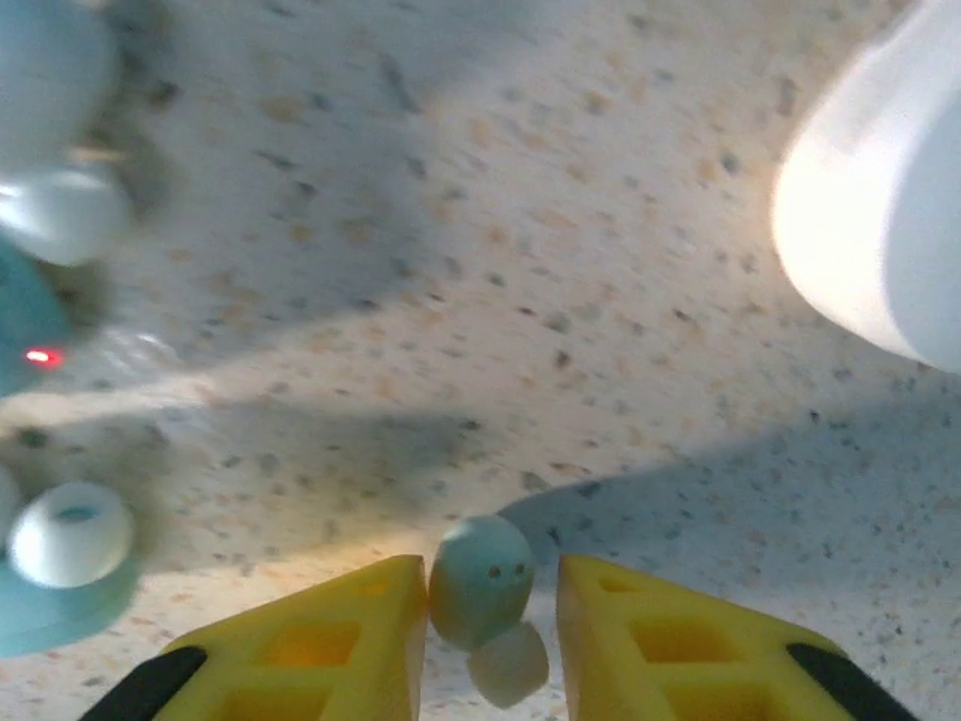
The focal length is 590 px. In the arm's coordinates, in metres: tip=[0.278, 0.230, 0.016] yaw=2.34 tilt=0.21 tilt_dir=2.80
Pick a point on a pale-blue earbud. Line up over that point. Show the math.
Pale-blue earbud: pixel (478, 574)
Spot straight below the gripper: (491, 585)
Error right in the image ≈ -0.003 m
Error up in the image ≈ 0.007 m
Image right, in the arm's axes = (cos(yaw), sin(yaw)) = (cos(2.34), sin(2.34)) = (-0.696, 0.718)
Image up, in the arm's axes = (-sin(yaw), cos(yaw)) = (-0.718, -0.696)
Move = error right × image right + error up × image up = -0.003 × (-0.696, 0.718) + 0.007 × (-0.718, -0.696) = (-0.003, -0.007) m
Target = tip + move = (0.278, 0.230) + (-0.003, -0.007) = (0.275, 0.223) m
Distance to move = √((-0.003)² + (-0.007)²) = 0.008 m
Lined up to begin with (within 0.02 m)? 0.008 < 0.02, so yes
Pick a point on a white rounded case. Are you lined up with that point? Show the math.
White rounded case: pixel (886, 226)
Spot straight below the gripper: (491, 585)
Error right in the image ≈ 0.039 m
Error up in the image ≈ 0.057 m
Image right, in the arm's axes = (cos(yaw), sin(yaw)) = (cos(2.34), sin(2.34)) = (-0.696, 0.718)
Image up, in the arm's axes = (-sin(yaw), cos(yaw)) = (-0.718, -0.696)
Move = error right × image right + error up × image up = 0.039 × (-0.696, 0.718) + 0.057 × (-0.718, -0.696) = (-0.068, -0.012) m
Target = tip + move = (0.278, 0.230) + (-0.068, -0.012) = (0.210, 0.218) m
Distance to move = √((-0.068)² + (-0.012)²) = 0.069 m
Lined up (within 0.02 m)? 0.069 ≥ 0.02, so no
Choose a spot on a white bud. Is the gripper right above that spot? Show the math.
White bud: pixel (68, 532)
Spot straight below the gripper: (491, 585)
Error right in the image ≈ -0.053 m
Error up in the image ≈ 0.022 m
Image right, in the arm's axes = (cos(yaw), sin(yaw)) = (cos(2.34), sin(2.34)) = (-0.696, 0.718)
Image up, in the arm's axes = (-sin(yaw), cos(yaw)) = (-0.718, -0.696)
Move = error right × image right + error up × image up = -0.053 × (-0.696, 0.718) + 0.022 × (-0.718, -0.696) = (0.021, -0.053) m
Target = tip + move = (0.278, 0.230) + (0.021, -0.053) = (0.299, 0.177) m
Distance to move = √(0.021² + (-0.053)²) = 0.057 m
Lined up (within 0.02 m)? 0.057 ≥ 0.02, so no
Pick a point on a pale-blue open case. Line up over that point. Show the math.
Pale-blue open case: pixel (38, 609)
Spot straight below the gripper: (491, 585)
Error right in the image ≈ -0.059 m
Error up in the image ≈ 0.012 m, after correcting for the viewing angle (in raw pixels, the point is below the landing spot)
Image right, in the arm's axes = (cos(yaw), sin(yaw)) = (cos(2.34), sin(2.34)) = (-0.696, 0.718)
Image up, in the arm's axes = (-sin(yaw), cos(yaw)) = (-0.718, -0.696)
Move = error right × image right + error up × image up = -0.059 × (-0.696, 0.718) + 0.012 × (-0.718, -0.696) = (0.032, -0.051) m
Target = tip + move = (0.278, 0.230) + (0.032, -0.051) = (0.310, 0.179) m
Distance to move = √(0.032² + (-0.051)²) = 0.060 m
Lined up to begin with (within 0.02 m)? 0.060 ≥ 0.02, so no
